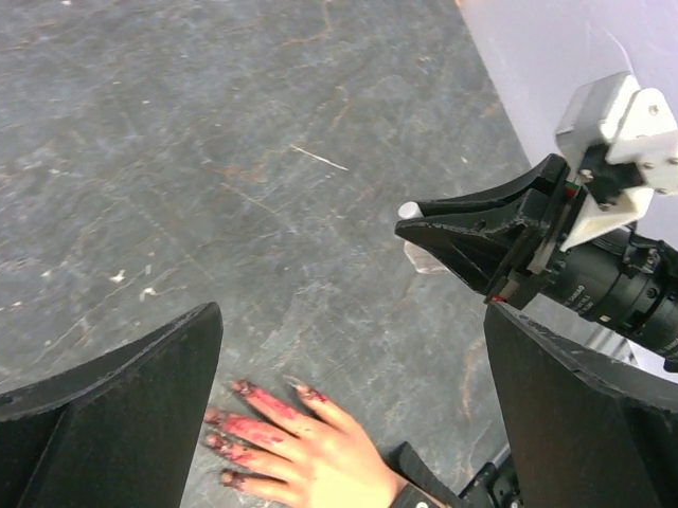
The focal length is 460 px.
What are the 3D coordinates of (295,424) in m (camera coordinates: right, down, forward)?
(-0.036, 0.140, 0.375)

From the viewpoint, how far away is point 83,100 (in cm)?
37.3

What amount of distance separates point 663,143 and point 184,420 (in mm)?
192

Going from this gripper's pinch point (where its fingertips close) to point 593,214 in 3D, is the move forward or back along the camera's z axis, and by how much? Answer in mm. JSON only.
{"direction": "forward", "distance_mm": 61}

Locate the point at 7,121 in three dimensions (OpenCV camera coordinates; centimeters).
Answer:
(-24.2, -9.7, 34.2)

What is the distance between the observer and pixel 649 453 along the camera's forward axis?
2.61 inches

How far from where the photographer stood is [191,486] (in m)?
0.350

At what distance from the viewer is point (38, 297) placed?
0.327 m

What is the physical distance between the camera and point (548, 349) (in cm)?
10.3

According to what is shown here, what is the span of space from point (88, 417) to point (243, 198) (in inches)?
14.31

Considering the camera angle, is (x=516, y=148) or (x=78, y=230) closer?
(x=78, y=230)

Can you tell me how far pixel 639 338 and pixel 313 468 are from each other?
256 mm

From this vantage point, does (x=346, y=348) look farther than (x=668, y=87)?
No

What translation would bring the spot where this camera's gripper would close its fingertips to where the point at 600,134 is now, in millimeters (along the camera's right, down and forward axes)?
(103, -68, 34)

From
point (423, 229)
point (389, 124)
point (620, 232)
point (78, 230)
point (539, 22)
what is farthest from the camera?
point (539, 22)

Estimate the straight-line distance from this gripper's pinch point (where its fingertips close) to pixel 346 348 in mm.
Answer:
311

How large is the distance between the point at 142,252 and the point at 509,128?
563 millimetres

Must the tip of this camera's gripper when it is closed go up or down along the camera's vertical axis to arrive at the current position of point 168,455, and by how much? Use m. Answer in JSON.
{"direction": "down", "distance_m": 0.029}

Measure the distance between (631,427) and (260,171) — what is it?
1.335 feet

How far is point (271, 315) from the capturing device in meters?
0.417

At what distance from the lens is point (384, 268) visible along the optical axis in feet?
1.634

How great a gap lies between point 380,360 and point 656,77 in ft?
1.686

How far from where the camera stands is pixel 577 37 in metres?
0.626

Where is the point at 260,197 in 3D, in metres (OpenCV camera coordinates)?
(-0.074, -0.054, 0.438)

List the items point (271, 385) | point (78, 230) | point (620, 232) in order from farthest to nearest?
1. point (271, 385)
2. point (78, 230)
3. point (620, 232)

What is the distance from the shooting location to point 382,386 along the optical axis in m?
0.463

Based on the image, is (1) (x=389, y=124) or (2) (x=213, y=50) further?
(1) (x=389, y=124)
